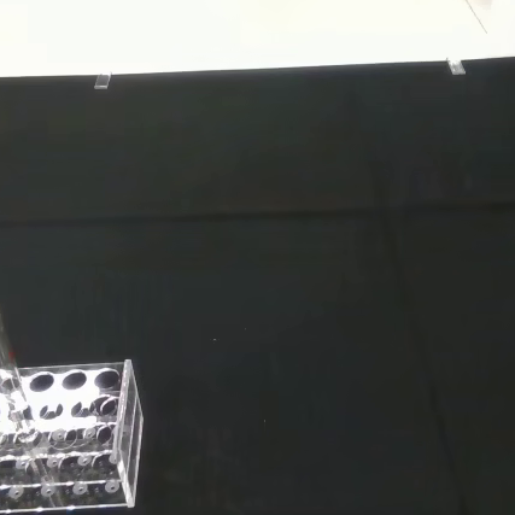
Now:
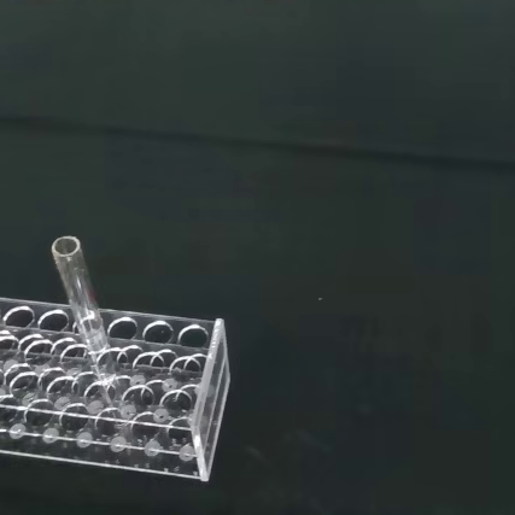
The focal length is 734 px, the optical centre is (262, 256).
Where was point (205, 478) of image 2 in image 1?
[131, 504]
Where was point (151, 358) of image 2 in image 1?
[70, 404]
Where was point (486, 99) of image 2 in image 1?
[335, 161]
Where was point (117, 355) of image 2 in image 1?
[39, 406]
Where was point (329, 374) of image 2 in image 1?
[231, 399]
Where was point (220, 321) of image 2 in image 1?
[128, 361]
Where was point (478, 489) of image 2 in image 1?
[365, 470]
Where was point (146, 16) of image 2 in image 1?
[29, 123]
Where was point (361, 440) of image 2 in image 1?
[264, 449]
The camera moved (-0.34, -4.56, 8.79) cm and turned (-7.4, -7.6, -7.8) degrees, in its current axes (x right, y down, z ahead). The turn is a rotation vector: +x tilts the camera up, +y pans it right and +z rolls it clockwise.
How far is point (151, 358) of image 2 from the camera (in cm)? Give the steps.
In image 1: (70, 404)
Lens distortion: small
With the camera's turn undone = (70, 404) rotated by (7.4, 7.6, 7.8) degrees = (162, 285)
Parallax in y = 285 - 358 = -73 px
Pixels from centre = 285 - 256 = 29 px
Depth = (focal length * move down - pixels from centre * move ahead) / parallax = (734 * (-4.56) - 29 * 8.79) / (-73) = (-3347.04 - 254.91) / (-73) = -3601.95 / (-73) = 49.3 cm
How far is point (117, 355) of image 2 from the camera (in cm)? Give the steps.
In image 1: (39, 406)
Lens distortion: small
With the camera's turn undone = (39, 406) rotated by (7.4, 7.6, 7.8) degrees = (133, 283)
Parallax in y = 283 - 355 = -72 px
Pixels from centre = 283 - 256 = 27 px
Depth = (focal length * move down - pixels from centre * move ahead) / parallax = (734 * (-4.56) - 27 * 8.79) / (-72) = (-3347.04 - 237.33) / (-72) = -3584.37 / (-72) = 49.8 cm
